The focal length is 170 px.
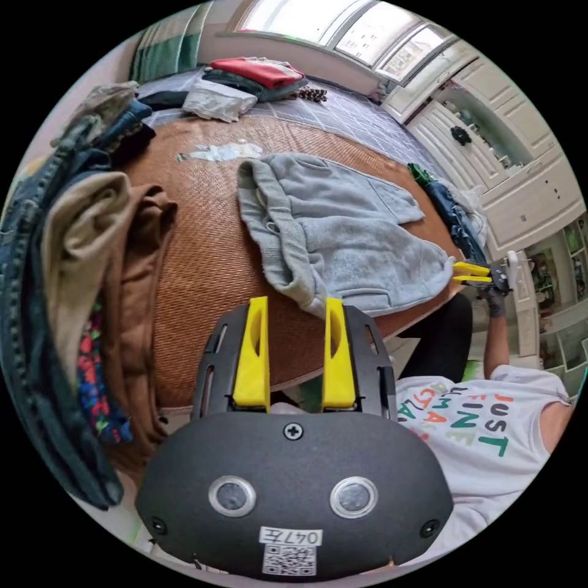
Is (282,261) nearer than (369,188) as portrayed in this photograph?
Yes

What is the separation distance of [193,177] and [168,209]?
0.375ft

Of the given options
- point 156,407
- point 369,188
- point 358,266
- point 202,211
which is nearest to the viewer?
point 156,407

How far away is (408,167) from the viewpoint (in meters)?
0.754

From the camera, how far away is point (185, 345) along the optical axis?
8.42 inches

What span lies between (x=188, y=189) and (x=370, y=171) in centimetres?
65.1

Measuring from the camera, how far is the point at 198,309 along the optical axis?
226 millimetres

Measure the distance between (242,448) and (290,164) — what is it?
0.446 meters

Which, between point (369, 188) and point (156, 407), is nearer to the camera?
point (156, 407)

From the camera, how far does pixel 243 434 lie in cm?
4.5

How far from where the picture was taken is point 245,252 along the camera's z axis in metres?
0.273

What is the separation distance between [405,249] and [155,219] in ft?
1.791

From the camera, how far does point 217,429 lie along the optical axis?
0.147 ft

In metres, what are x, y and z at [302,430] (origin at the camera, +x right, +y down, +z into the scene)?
(0.002, 0.043, 0.047)

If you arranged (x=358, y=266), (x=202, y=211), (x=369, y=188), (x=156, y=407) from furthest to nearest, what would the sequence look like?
(x=369, y=188), (x=358, y=266), (x=202, y=211), (x=156, y=407)

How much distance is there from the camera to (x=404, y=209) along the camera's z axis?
0.536 meters

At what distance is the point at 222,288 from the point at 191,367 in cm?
12.6

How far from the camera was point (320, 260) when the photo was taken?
0.292 metres

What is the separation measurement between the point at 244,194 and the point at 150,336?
0.940 feet

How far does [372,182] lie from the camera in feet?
1.642

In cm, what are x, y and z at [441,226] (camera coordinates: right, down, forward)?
(82.1, -40.4, 70.3)

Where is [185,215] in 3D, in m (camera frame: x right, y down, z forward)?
(-0.192, -0.146, 0.246)

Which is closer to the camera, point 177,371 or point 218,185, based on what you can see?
point 177,371
